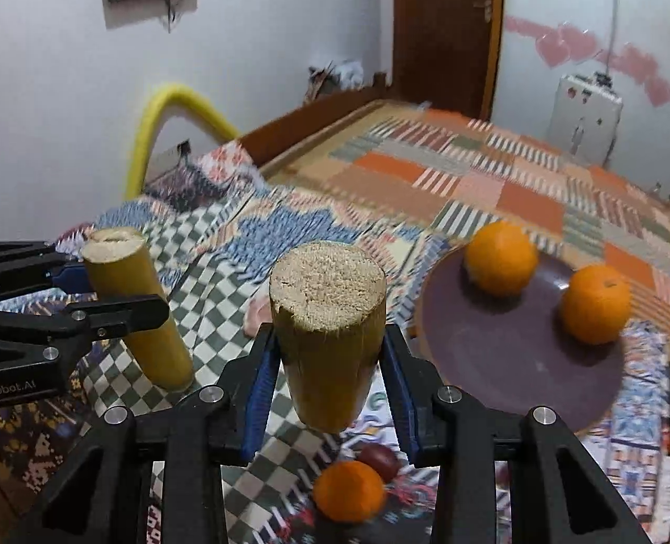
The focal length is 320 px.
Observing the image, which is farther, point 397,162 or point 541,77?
point 541,77

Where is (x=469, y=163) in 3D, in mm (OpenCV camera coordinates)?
(387, -308, 838)

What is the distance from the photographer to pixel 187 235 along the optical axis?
360mm

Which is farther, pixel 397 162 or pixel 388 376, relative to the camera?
pixel 397 162

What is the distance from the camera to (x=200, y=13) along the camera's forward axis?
0.932 meters

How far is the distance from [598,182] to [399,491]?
116.7 centimetres

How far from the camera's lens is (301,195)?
0.398 metres

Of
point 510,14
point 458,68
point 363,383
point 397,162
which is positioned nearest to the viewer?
point 363,383

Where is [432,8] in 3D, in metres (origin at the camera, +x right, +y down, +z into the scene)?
(0.792, -2.053, 1.836)

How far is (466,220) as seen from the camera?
64.9 cm

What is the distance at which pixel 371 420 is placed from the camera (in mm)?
196

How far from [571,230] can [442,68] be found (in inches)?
86.55

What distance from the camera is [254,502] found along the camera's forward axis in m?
0.153

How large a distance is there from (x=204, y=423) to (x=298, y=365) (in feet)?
0.132

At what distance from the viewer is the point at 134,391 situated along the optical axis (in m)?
0.202

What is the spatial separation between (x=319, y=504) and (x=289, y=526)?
3.0cm

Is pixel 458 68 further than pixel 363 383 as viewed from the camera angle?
Yes

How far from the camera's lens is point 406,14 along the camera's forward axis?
1980mm

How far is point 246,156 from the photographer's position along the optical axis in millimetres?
720

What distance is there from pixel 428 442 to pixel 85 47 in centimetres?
127.9

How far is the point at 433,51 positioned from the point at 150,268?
2.788 m

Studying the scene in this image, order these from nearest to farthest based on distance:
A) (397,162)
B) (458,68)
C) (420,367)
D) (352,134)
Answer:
(420,367) → (397,162) → (352,134) → (458,68)

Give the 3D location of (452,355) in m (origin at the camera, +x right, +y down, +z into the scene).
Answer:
(0.083, 0.060, 0.213)
